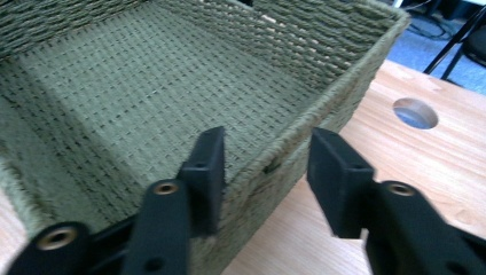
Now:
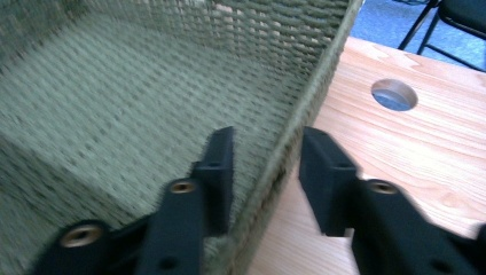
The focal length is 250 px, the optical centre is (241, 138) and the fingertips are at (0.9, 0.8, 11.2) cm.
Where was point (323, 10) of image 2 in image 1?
[361, 36]
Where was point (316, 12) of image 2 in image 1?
[354, 36]
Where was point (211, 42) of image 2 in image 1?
[251, 49]
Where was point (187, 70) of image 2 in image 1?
[222, 69]
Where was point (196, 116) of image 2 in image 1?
[219, 111]
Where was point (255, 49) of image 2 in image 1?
[290, 63]
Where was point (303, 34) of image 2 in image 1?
[337, 56]
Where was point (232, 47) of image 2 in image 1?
[269, 57]
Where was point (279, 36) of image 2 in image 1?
[314, 53]
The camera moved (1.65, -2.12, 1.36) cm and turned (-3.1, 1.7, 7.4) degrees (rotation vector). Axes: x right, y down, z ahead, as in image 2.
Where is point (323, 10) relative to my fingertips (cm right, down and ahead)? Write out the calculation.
In image 1: (361, 36)
Lens distortion: too large to triangulate
Depth ≈ 22.1 cm
Right of the camera = (x - centre x) * depth / focal length = (323 - 241) * 22.1 / 250 = 7.2 cm
Down from the camera = (y - centre y) * depth / focal length = (10 - 138) * 22.1 / 250 = -11.3 cm
From the fingertips = (right, down, depth) - fingertips = (7.2, -11.3, 22.1) - (0.9, 0.8, 11.2) = (6.3, -12.1, 10.9) cm
Is that point where the fingertips would close? no
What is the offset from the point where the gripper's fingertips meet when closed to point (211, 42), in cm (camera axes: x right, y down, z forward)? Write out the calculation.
In image 1: (251, 49)
Lens distortion: small, but the parallax is too slight for a reliable depth
Depth ≈ 30.8 cm
Right of the camera = (x - centre x) * depth / focal length = (211 - 241) * 30.8 / 250 = -3.7 cm
Down from the camera = (y - centre y) * depth / focal length = (42 - 138) * 30.8 / 250 = -11.8 cm
From the fingertips = (right, down, depth) - fingertips = (-3.7, -11.8, 30.8) - (0.9, 0.8, 11.2) = (-4.6, -12.6, 19.6) cm
Is that point where the fingertips would close? no
